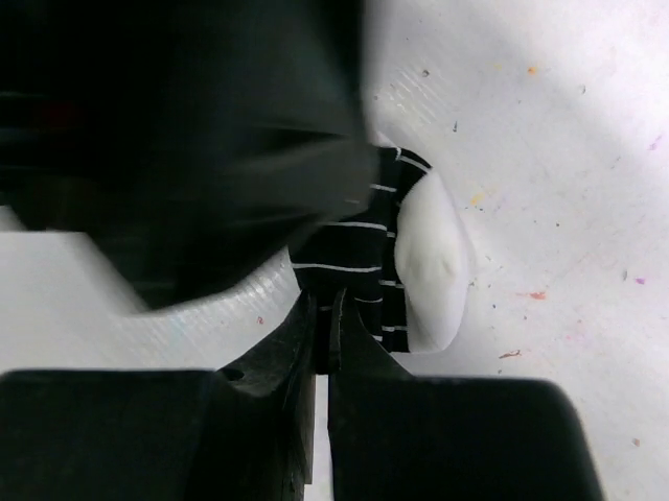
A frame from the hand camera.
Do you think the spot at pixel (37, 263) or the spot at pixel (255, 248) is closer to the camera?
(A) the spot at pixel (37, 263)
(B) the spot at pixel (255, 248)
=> (B)
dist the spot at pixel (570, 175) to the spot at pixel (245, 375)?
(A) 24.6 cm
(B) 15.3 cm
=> (B)
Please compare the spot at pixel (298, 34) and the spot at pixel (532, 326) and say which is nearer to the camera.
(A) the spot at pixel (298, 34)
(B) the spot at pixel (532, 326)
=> (A)
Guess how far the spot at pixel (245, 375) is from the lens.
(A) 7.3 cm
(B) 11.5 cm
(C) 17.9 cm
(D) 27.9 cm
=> (A)
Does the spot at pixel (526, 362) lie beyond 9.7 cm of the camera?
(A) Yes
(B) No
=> (A)
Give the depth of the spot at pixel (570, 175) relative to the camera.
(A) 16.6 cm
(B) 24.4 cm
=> (A)
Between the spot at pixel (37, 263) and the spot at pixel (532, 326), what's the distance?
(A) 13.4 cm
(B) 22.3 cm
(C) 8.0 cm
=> (B)
